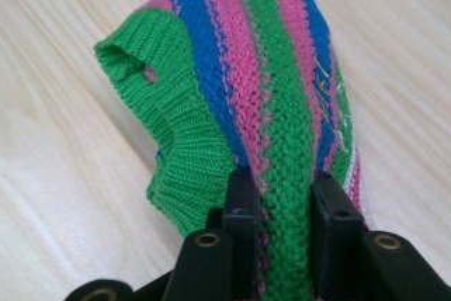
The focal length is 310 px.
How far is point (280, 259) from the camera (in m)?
0.08
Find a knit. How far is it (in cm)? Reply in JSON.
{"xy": [221, 66], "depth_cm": 9.9}
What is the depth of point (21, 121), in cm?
16.2
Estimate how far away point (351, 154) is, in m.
0.14
